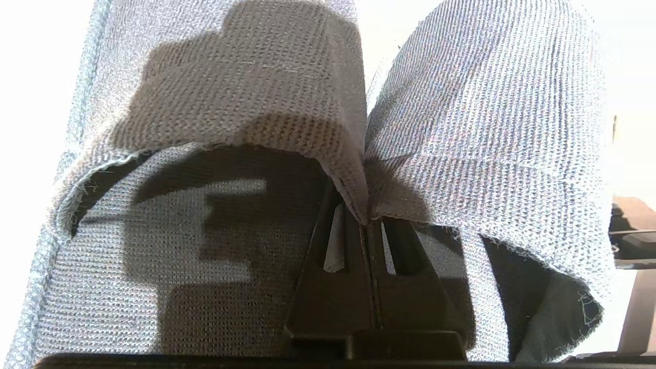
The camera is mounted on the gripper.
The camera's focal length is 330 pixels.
<question>How far from the camera would you say the spot at pixel (631, 180) is (centimeters)?</question>
<answer>Close to 51.9cm.</answer>
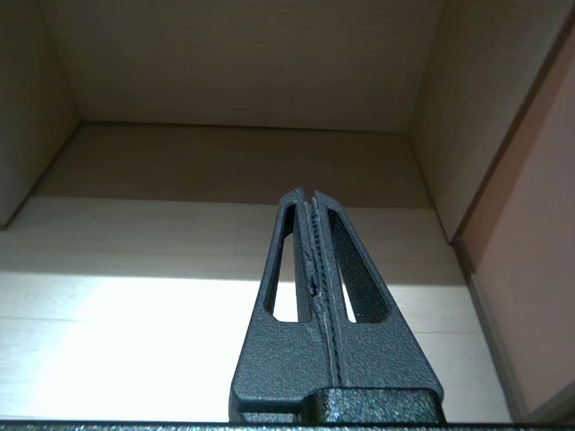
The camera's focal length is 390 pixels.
<question>How far from the camera would you say the spot at pixel (32, 355) is (centimeters)?</question>
<answer>Close to 76.5cm.</answer>
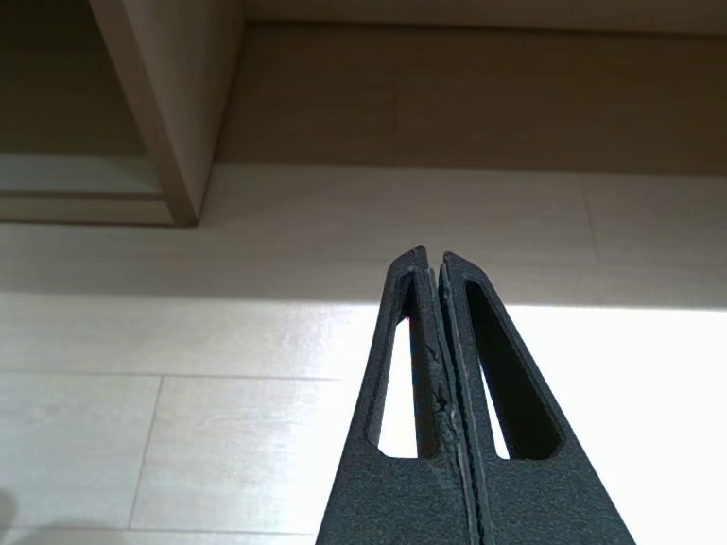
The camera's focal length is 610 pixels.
<question>How far from the camera would you say the spot at pixel (662, 109) is (centimeters)?</question>
<answer>Close to 108.2cm.</answer>
